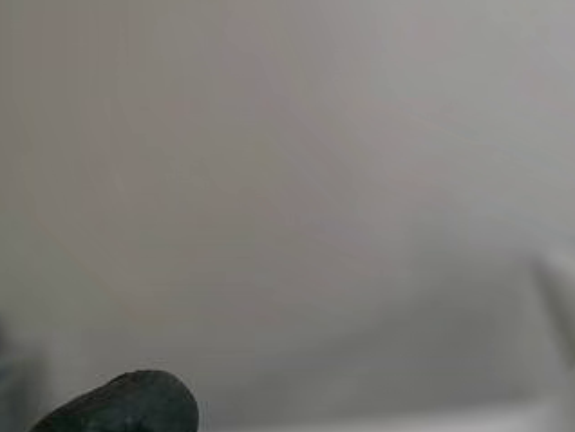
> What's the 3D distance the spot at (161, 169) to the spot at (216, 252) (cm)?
The distance is about 11.9 centimeters.
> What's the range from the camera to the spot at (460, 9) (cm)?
That's 79.7 centimeters.
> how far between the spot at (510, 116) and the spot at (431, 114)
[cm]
Best guess: 8.4 centimeters.
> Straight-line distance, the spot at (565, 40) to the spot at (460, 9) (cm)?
About 11.6 centimeters apart.
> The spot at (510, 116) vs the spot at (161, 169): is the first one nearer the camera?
Yes
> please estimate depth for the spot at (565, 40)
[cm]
Approximately 77.9 centimeters.
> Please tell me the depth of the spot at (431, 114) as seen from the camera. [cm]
Its depth is about 79.9 centimeters.
